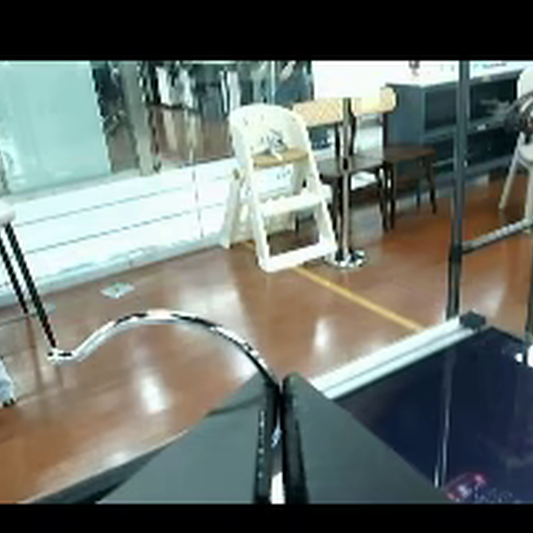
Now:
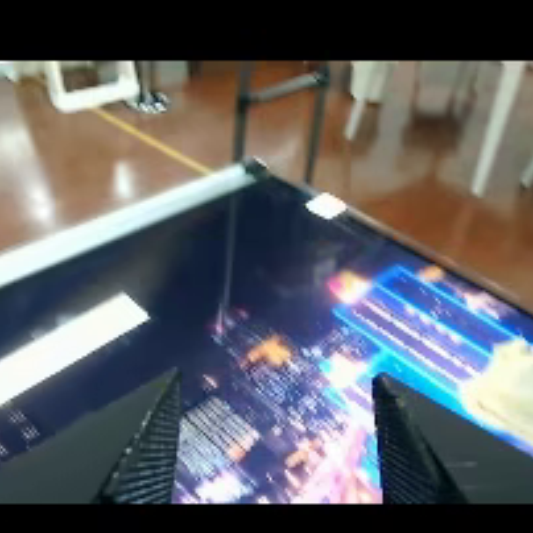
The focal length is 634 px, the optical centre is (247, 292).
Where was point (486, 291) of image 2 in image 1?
out of view
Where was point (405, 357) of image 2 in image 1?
out of view
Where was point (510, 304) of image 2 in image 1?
out of view
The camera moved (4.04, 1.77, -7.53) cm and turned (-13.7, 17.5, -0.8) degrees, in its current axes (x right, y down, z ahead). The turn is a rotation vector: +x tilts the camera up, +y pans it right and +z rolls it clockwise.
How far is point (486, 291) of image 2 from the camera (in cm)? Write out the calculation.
In image 1: out of view, so can't triangulate
Depth by eye ~ 108.8 cm
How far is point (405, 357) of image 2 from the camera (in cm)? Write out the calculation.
In image 1: out of view, so can't triangulate
Depth by eye ~ 93.7 cm
